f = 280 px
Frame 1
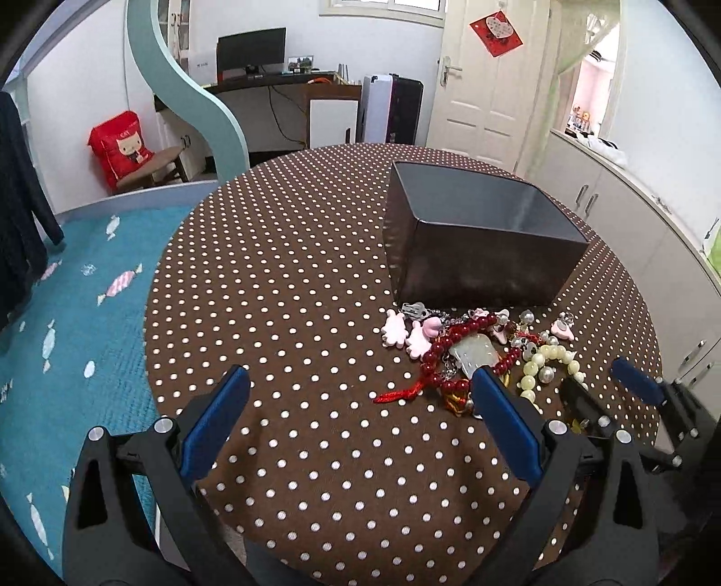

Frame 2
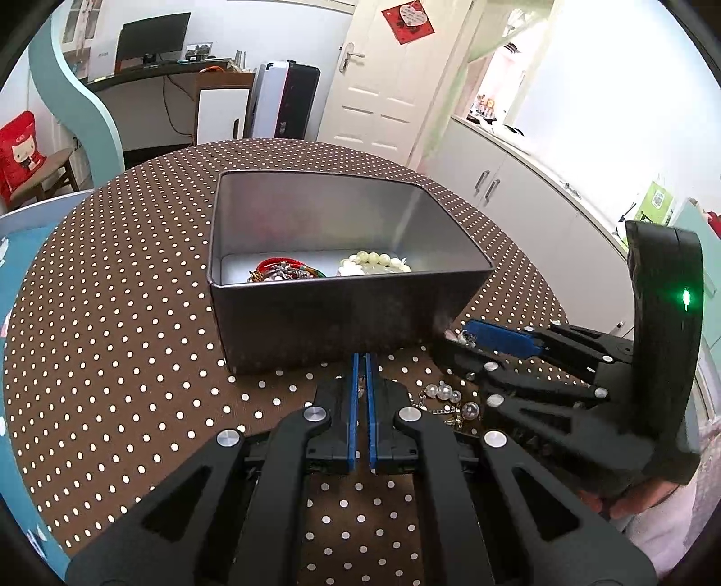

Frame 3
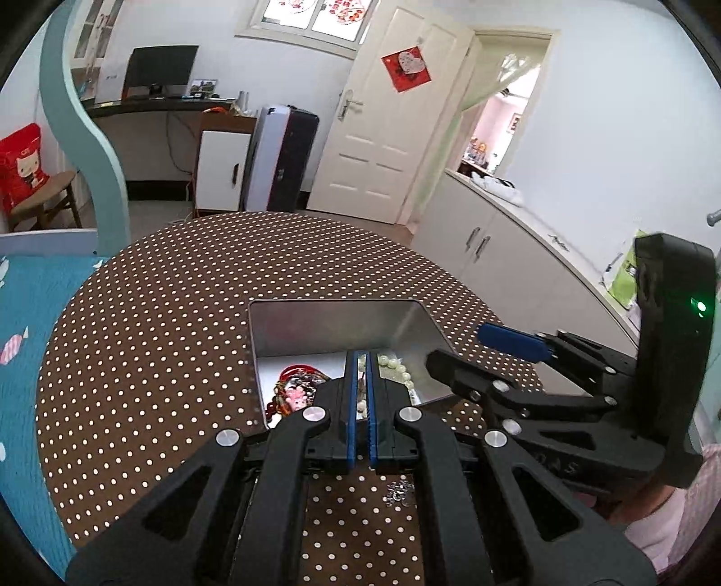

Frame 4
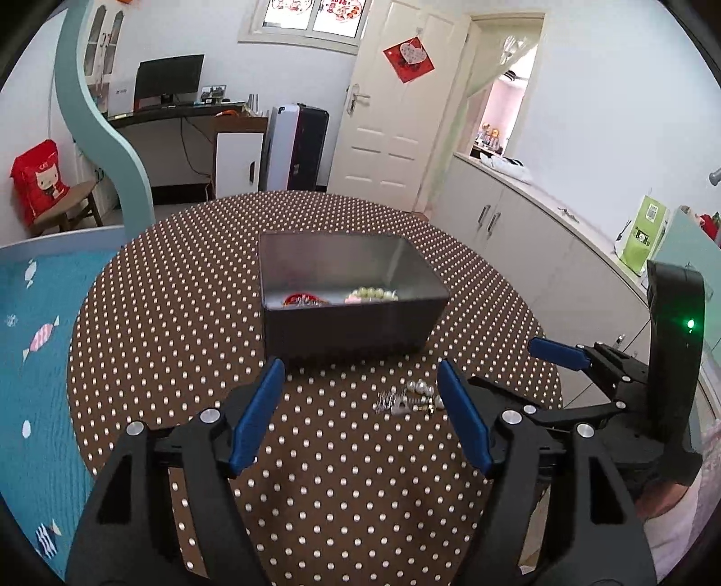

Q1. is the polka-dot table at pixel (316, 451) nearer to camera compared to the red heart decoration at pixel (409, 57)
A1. Yep

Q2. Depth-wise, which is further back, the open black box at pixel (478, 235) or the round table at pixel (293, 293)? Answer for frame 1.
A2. The round table

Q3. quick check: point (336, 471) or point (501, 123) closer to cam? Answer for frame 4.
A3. Point (336, 471)

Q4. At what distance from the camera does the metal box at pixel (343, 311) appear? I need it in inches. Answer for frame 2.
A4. About 4.7 inches

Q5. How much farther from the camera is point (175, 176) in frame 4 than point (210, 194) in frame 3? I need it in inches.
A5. 14.9 inches

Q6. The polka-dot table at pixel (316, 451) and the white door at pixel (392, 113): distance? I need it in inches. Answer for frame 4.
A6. About 90.2 inches

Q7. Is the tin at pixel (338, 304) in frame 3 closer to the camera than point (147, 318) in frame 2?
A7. Nope

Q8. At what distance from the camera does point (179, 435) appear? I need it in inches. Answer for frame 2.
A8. About 3.9 inches

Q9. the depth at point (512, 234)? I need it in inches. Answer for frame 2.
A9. About 35.9 inches

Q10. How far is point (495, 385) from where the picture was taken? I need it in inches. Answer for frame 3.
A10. About 4.4 inches

